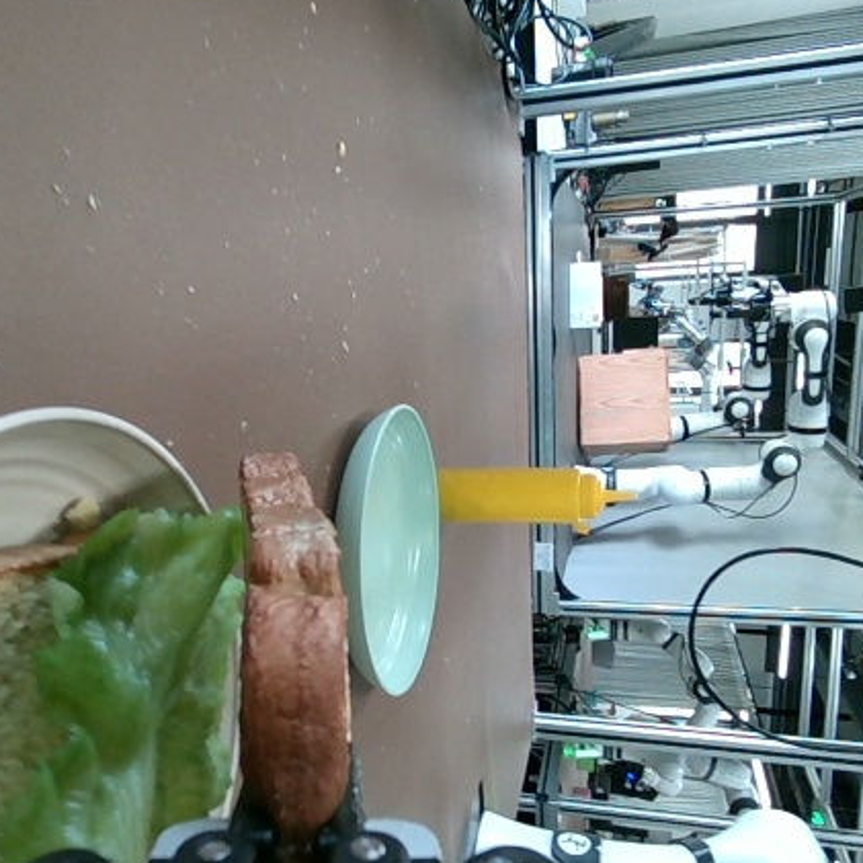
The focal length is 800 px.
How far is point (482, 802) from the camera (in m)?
1.037
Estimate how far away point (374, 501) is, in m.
0.549
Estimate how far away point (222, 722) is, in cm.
23.7
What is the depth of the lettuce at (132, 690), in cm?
22.4
